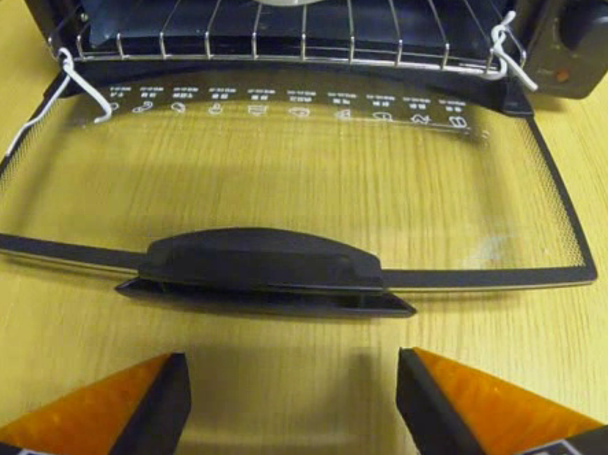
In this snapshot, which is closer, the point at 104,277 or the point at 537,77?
the point at 104,277

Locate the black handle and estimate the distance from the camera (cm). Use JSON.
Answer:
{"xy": [262, 267], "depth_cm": 16.3}

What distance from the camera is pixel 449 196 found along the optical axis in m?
0.223

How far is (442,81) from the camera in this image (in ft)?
0.677

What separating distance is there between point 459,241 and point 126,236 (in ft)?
0.523

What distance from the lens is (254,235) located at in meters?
0.169

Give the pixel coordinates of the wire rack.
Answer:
(255, 32)

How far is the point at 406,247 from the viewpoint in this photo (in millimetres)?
206

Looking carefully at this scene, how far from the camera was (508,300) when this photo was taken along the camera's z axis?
0.640 feet

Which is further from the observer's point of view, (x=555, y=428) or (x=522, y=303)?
(x=522, y=303)

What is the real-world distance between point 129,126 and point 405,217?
16.4 cm

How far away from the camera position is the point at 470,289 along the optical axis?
0.524 ft

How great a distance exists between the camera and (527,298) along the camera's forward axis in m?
0.196

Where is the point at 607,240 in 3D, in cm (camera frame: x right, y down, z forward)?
(16.9, 1.4, 21.1)

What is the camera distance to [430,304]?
19.4 centimetres

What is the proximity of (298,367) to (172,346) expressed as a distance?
0.178 feet

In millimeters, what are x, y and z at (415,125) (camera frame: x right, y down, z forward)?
(65, -67, 248)

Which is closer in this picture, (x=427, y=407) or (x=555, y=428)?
(x=555, y=428)

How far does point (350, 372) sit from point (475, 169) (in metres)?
0.140
